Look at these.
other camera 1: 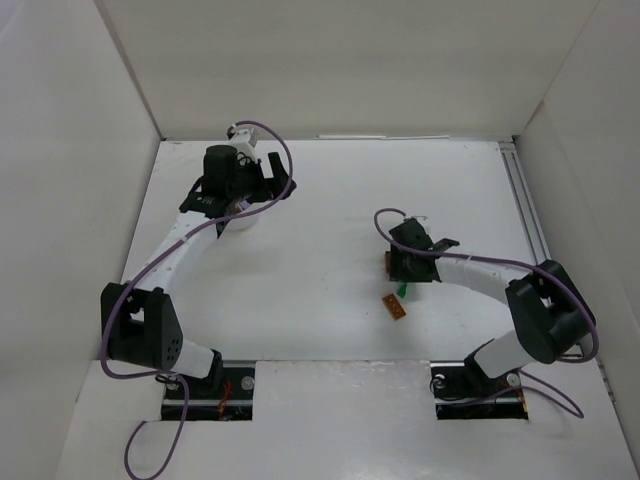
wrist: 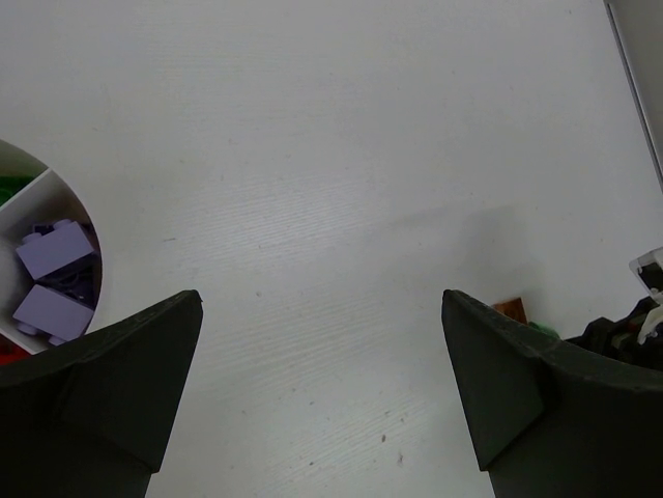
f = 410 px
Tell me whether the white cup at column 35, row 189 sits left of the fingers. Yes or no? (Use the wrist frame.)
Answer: yes
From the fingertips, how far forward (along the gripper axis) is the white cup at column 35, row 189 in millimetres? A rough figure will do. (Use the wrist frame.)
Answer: 74
